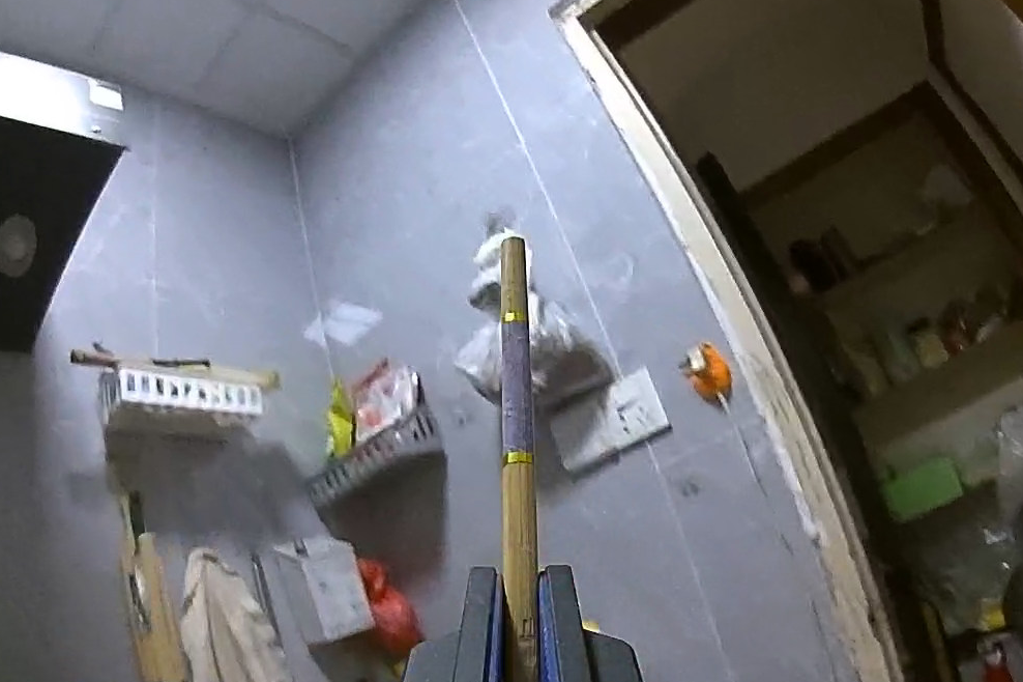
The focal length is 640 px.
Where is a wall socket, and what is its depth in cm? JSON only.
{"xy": [616, 417], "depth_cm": 87.3}
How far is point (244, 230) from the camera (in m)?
1.25
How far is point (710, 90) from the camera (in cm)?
168.0
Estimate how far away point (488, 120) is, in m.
1.07
